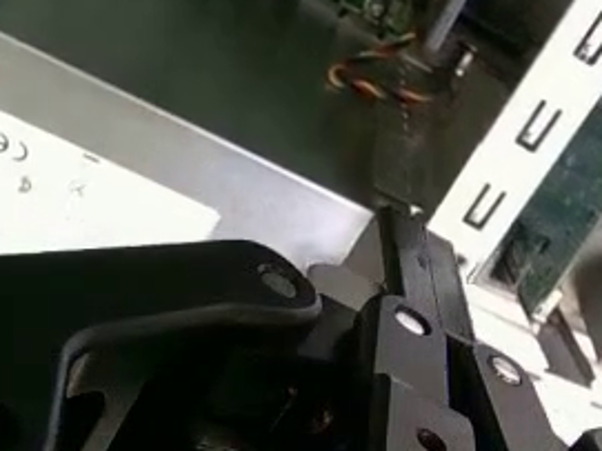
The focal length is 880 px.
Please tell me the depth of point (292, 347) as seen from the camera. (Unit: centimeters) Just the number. 10.9
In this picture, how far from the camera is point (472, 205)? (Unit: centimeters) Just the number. 19.8
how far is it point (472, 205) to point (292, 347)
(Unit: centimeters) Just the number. 9.9
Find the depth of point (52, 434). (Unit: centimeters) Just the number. 7.3
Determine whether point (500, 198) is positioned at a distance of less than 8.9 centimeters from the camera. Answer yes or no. No.
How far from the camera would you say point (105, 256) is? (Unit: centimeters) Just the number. 10.0
